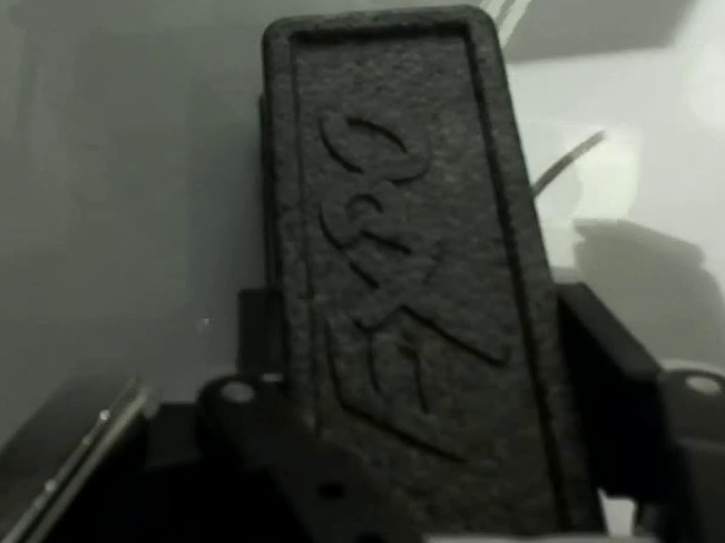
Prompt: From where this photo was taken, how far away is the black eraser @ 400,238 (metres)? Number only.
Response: 0.165

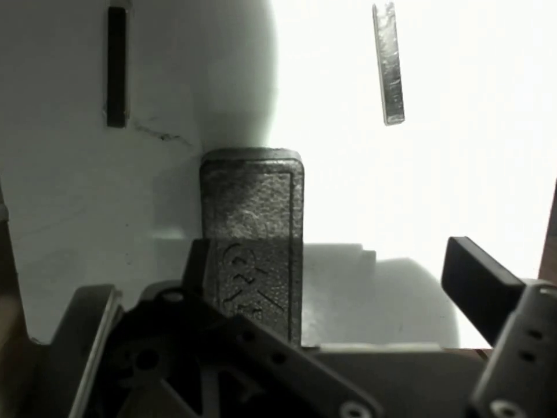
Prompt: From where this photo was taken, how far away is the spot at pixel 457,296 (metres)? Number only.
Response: 0.156

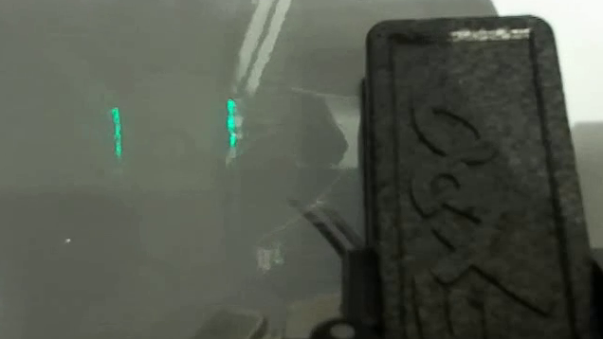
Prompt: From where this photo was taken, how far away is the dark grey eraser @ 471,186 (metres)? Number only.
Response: 0.165

